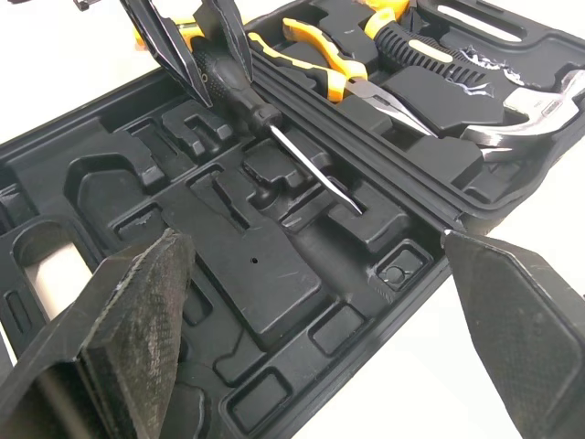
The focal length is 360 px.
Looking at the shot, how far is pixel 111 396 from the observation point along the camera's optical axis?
56mm

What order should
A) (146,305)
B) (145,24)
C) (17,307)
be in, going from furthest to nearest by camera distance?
1. (145,24)
2. (17,307)
3. (146,305)

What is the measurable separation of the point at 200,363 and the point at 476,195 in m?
0.167

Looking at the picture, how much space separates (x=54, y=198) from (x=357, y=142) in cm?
17.4

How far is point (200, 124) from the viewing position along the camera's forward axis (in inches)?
9.17

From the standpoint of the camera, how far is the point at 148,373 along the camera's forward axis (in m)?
0.067

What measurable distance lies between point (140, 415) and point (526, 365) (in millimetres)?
71

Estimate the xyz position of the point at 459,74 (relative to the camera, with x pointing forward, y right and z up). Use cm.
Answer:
(23.4, 11.1, 9.7)

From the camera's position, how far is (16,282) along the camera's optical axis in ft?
0.549

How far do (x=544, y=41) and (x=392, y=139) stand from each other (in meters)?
0.146

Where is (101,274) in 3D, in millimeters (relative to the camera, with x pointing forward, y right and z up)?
(67, -36, -10)

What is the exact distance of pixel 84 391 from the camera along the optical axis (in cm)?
5.3

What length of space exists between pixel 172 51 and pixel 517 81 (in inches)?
8.46

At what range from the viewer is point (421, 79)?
23.3 cm

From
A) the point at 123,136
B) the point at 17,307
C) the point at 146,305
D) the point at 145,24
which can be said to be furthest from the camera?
the point at 123,136

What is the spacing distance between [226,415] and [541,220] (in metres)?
0.187

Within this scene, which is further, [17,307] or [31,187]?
[31,187]

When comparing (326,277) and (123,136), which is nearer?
(326,277)

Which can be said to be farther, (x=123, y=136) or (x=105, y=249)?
(x=123, y=136)

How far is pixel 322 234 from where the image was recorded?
0.618 feet

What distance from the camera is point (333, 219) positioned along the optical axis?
0.185m

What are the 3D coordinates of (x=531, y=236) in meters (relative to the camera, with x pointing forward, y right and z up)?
(0.188, 0.127, -0.008)

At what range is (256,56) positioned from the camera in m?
0.250
